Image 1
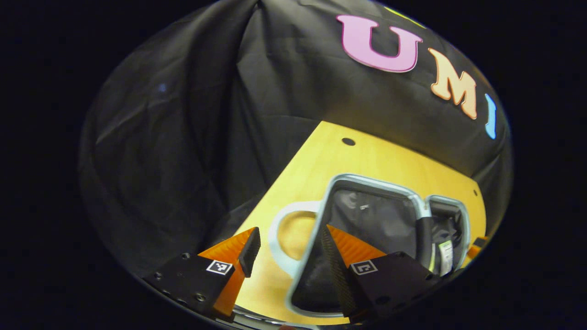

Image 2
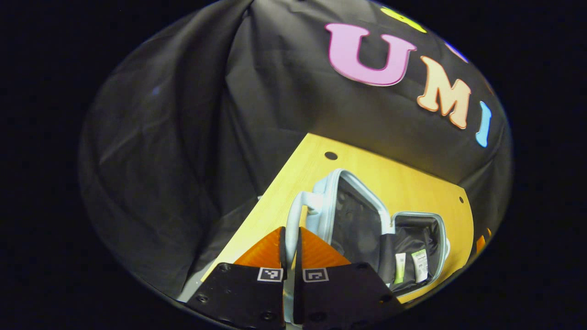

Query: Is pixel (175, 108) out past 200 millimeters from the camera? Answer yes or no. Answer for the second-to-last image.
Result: Yes.
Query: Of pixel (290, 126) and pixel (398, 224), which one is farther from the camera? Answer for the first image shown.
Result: Pixel (290, 126).
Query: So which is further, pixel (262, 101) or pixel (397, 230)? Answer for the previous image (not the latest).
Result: Pixel (262, 101).
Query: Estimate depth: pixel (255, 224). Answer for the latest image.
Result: 322 millimeters.
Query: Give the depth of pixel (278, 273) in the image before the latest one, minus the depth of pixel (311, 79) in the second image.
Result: -301 millimeters.
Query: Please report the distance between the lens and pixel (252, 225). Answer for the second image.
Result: 319 millimeters.
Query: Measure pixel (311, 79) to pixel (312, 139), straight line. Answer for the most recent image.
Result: 309 millimeters.
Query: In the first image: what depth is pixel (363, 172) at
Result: 390 millimeters.
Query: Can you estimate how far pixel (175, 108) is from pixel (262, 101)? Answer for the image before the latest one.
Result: 390 millimeters.
